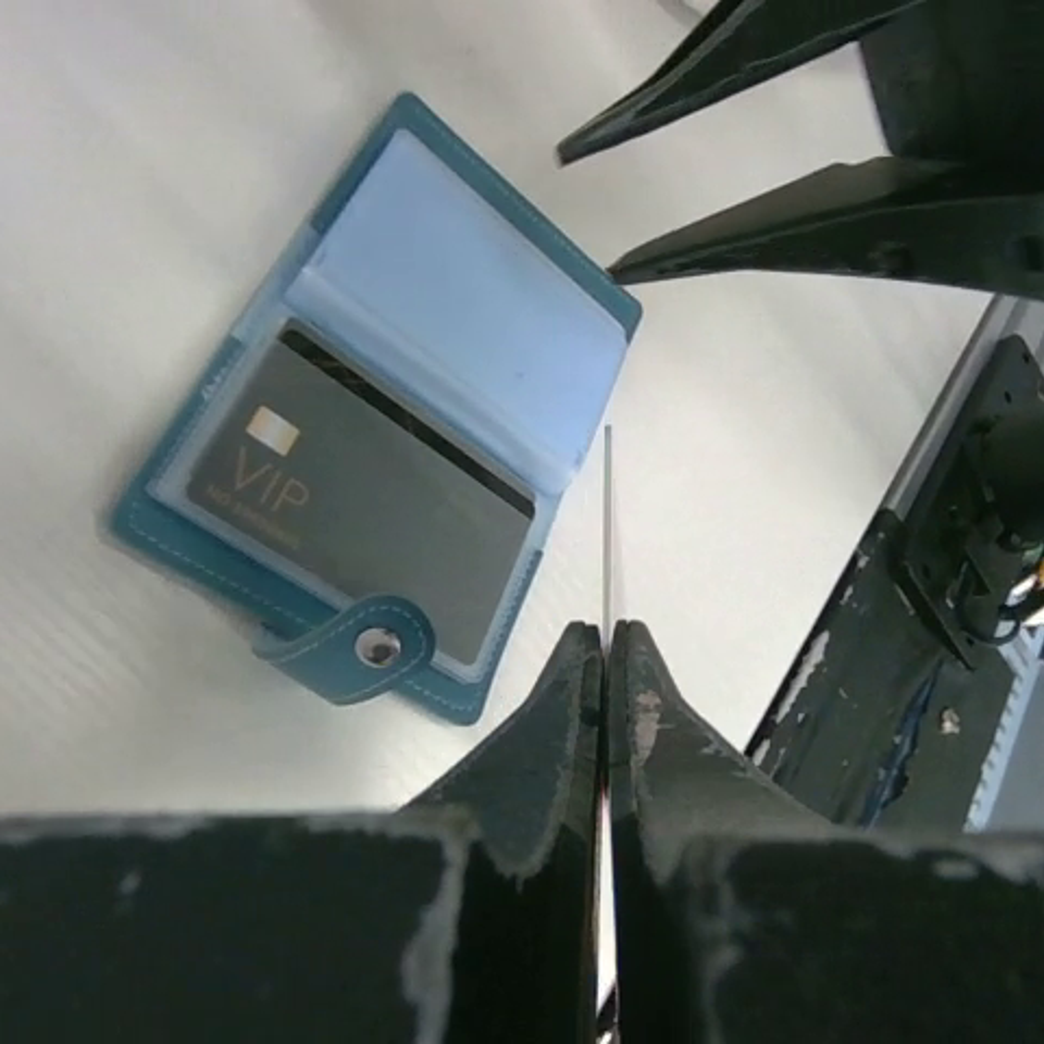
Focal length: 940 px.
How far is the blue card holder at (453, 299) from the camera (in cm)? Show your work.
True span ≈ 10.1 cm
Edge pixels: (242, 313), (551, 520)
Span in the image = sqrt((551 - 242)^2 + (520 - 313)^2) = 372 px
Depth = focal length * true span / span in the image = 940 * 10.1 / 372 = 25.5 cm
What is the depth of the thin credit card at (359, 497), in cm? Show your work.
True span ≈ 8.6 cm
Edge pixels: (229, 411), (506, 595)
Span in the image = sqrt((506 - 229)^2 + (595 - 411)^2) = 333 px
Depth = focal length * true span / span in the image = 940 * 8.6 / 333 = 24.3 cm
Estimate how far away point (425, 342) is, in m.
0.256
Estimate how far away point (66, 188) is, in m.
0.216
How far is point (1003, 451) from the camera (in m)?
0.432
